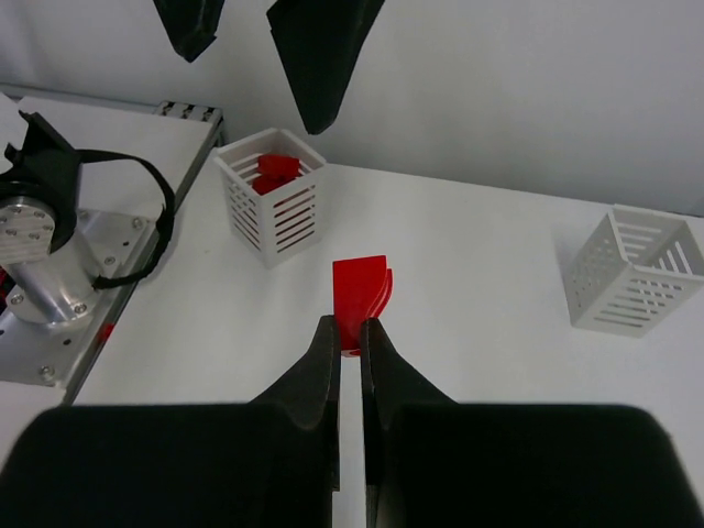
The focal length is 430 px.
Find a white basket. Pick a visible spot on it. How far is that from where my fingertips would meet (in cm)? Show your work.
Where the fingertips would meet: pixel (351, 332), depth ≈ 14.9 cm
White basket: pixel (646, 277), depth ≈ 38.8 cm
Forward = object depth - fingertip depth = 38.8 - 14.9 = 23.9 cm
Right of the fingertips ≈ 26.2 cm
Down from the fingertips ≈ -1.4 cm
Total distance = √(forward² + right² + down²) = √(23.9² + 26.2² + (-1.4)²) = 35.5 cm
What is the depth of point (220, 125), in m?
0.655
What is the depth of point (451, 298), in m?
0.464
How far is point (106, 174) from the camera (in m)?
0.526
